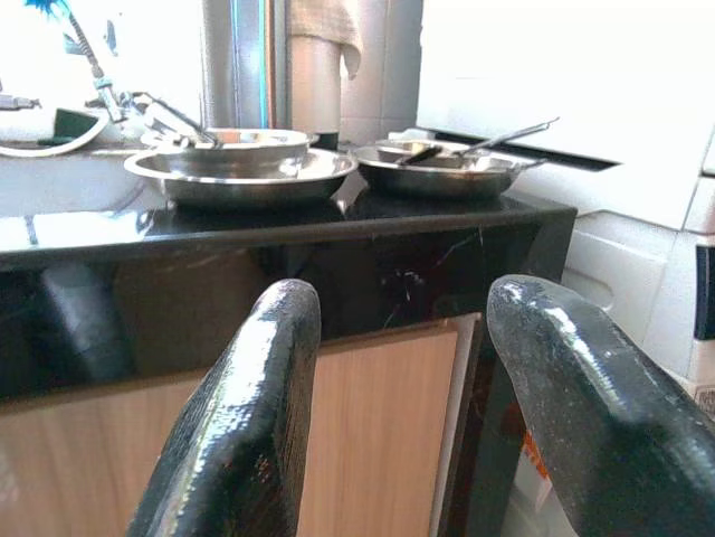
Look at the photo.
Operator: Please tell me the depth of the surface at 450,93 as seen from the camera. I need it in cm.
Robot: 70.8 cm
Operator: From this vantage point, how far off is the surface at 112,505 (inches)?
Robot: 15.0 in
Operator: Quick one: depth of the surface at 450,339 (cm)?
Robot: 46.3 cm
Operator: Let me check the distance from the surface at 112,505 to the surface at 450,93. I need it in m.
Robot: 0.684 m
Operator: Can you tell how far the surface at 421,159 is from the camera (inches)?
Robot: 16.6 in
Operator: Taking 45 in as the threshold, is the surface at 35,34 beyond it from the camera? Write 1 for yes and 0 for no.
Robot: 0
